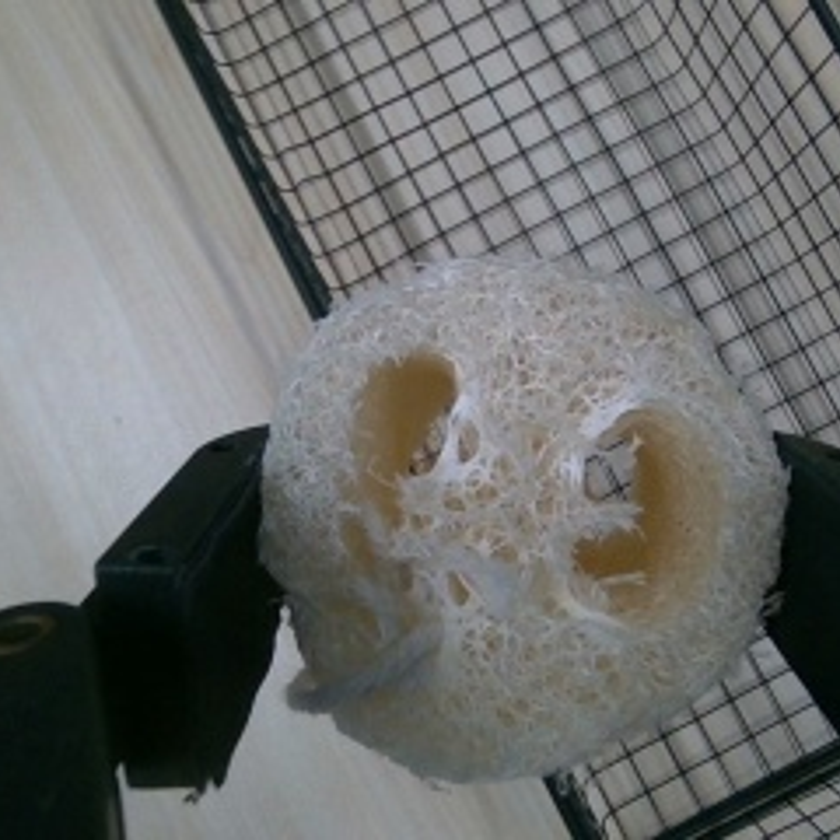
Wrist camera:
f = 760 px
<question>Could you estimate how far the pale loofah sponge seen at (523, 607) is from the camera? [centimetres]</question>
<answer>7.8</answer>
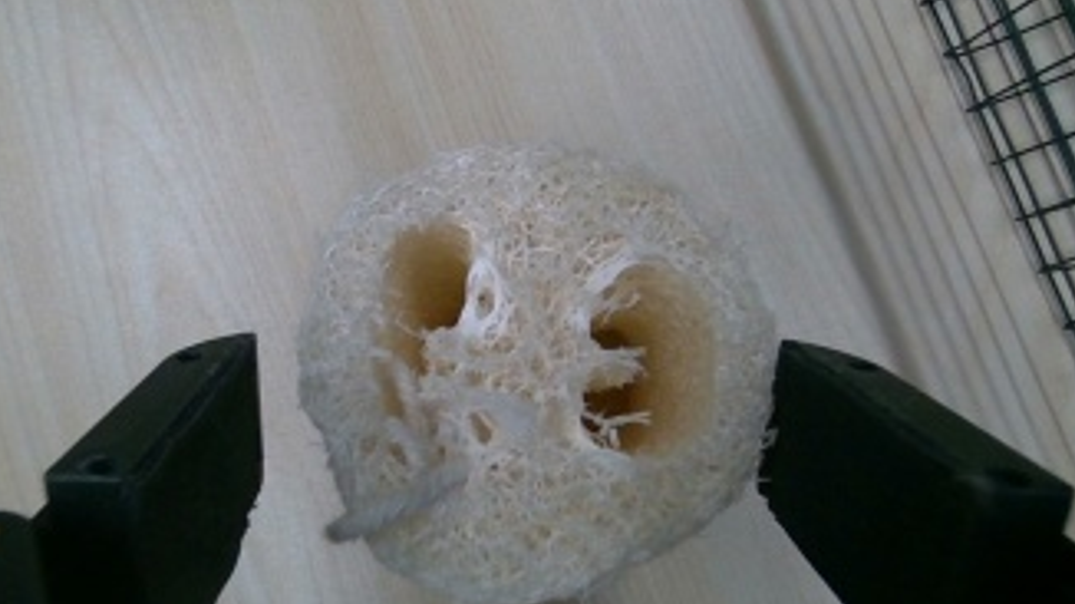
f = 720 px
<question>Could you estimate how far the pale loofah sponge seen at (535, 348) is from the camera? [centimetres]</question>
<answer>9.3</answer>
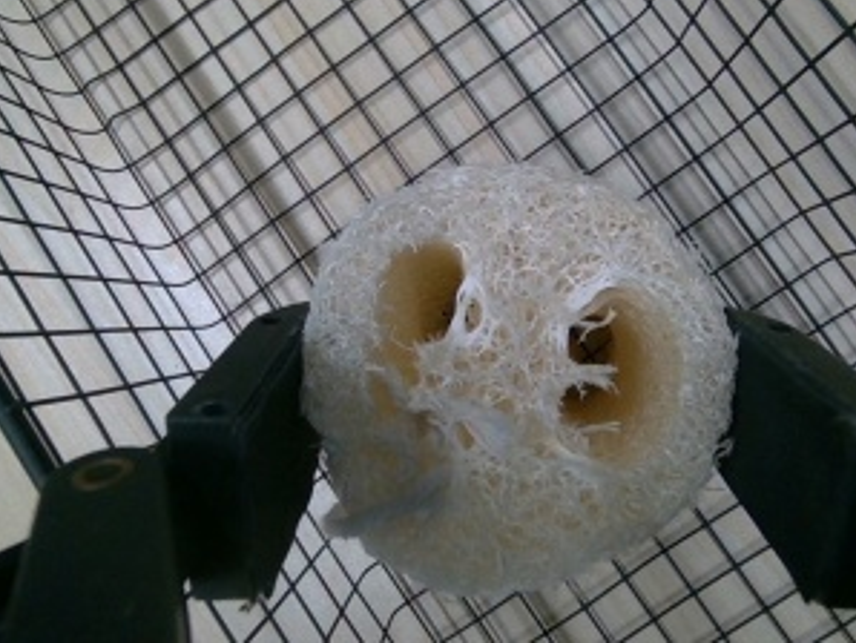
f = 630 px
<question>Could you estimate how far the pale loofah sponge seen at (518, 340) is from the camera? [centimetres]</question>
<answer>7.8</answer>
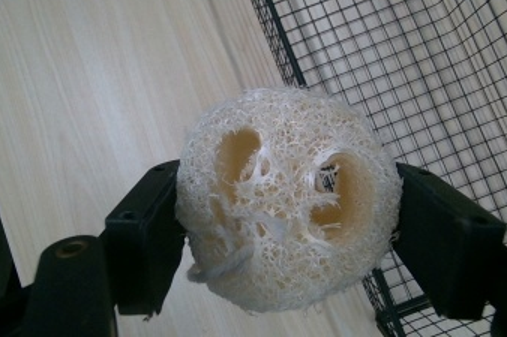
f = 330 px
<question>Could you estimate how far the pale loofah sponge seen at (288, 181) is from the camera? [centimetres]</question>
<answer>7.9</answer>
